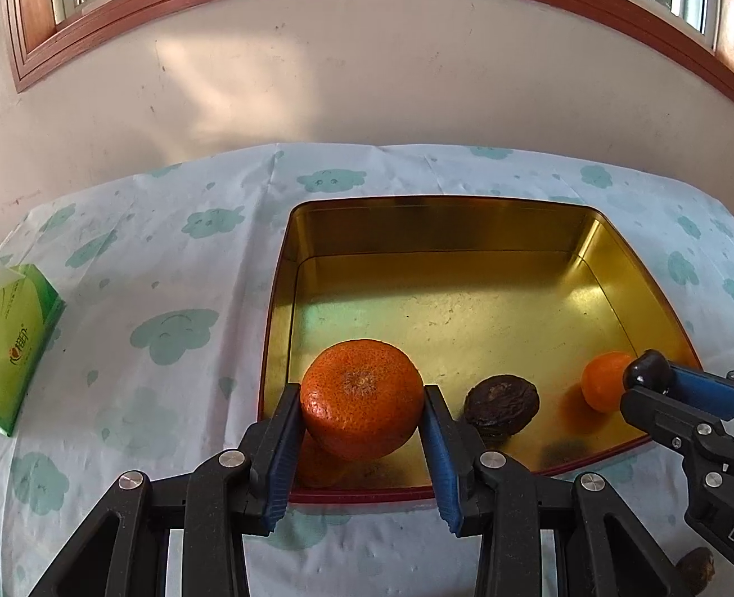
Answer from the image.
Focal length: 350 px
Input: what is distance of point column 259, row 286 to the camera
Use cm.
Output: 23.4
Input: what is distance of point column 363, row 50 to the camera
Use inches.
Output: 15.6
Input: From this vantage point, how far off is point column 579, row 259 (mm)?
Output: 252
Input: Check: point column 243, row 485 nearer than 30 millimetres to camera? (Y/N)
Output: N
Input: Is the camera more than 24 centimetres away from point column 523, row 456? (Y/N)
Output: N
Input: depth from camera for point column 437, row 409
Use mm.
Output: 96
